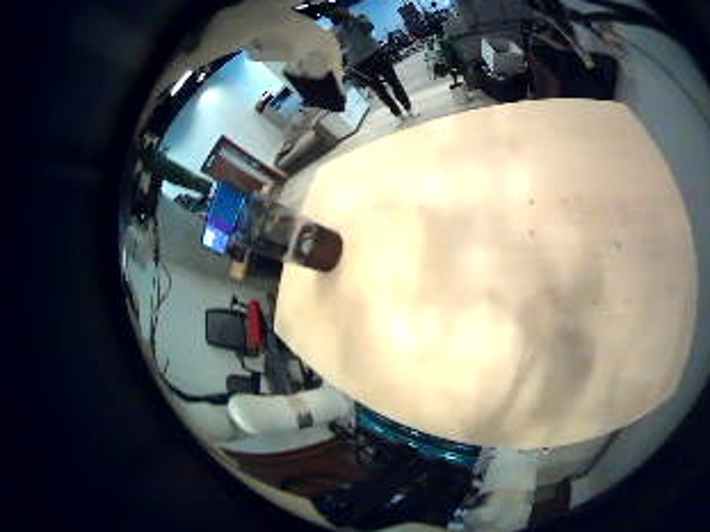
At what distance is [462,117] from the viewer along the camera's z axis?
0.905 feet

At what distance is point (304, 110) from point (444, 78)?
276.1 centimetres

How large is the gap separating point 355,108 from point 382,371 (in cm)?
322.1

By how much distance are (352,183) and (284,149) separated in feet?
12.694

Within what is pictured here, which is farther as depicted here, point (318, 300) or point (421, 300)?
point (318, 300)

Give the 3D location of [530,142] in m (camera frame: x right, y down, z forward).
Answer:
(0.320, -0.237, 0.149)

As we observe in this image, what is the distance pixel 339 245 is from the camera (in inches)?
18.40

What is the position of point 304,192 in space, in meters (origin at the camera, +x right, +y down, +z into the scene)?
(-0.902, -1.153, 2.816)

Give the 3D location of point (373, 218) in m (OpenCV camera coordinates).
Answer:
(0.041, -0.117, 0.418)

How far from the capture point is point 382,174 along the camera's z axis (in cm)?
43.7

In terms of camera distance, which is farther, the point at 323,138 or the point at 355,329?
the point at 323,138

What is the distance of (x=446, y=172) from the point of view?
289 mm

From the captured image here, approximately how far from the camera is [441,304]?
0.258 m

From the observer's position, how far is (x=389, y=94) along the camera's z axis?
129.7cm

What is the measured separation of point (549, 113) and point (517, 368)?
541 millimetres

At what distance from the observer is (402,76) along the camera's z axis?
205.4 cm

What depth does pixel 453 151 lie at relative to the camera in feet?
0.929

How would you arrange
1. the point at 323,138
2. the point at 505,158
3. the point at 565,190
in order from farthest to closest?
the point at 323,138, the point at 505,158, the point at 565,190

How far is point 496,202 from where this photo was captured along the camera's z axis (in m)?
0.205

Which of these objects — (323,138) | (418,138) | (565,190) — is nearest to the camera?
(565,190)

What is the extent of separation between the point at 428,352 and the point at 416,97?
2.807m

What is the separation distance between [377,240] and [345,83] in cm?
331.7

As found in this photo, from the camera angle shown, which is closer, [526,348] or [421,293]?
[526,348]
